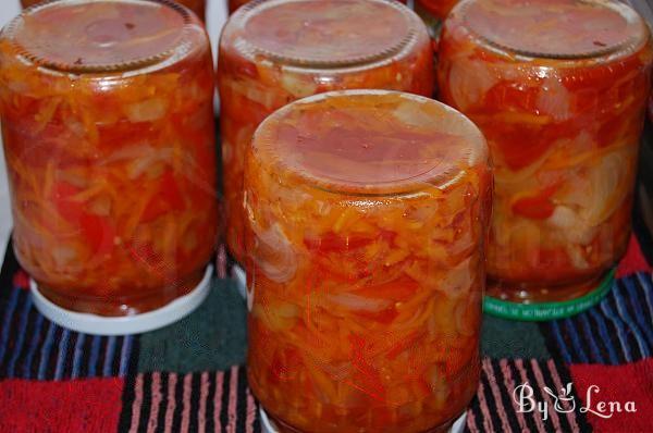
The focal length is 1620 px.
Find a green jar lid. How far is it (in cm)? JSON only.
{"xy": [547, 307], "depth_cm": 75.1}
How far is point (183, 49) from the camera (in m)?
0.69
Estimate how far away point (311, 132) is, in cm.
63.5
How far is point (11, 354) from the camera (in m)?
0.73
